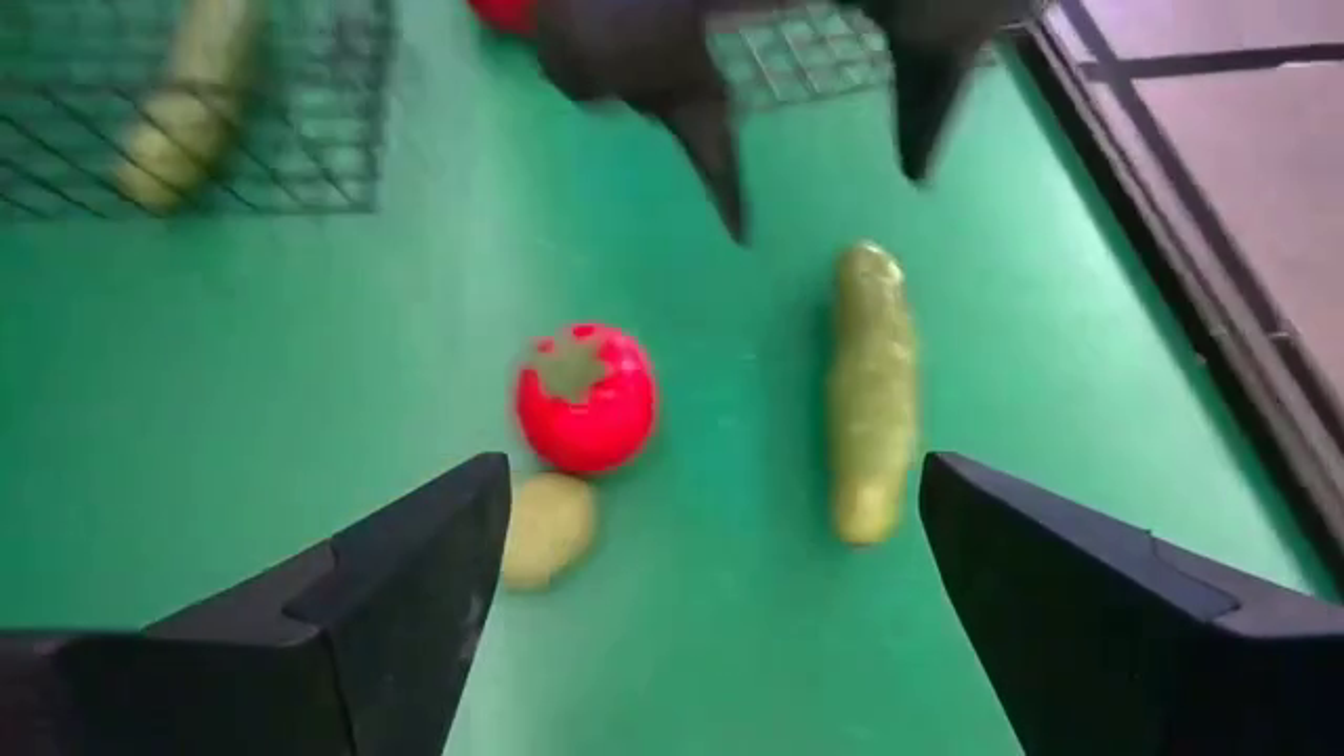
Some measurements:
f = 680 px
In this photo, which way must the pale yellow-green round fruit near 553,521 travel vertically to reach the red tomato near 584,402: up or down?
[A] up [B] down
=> A
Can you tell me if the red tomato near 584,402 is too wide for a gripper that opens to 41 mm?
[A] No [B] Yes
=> B
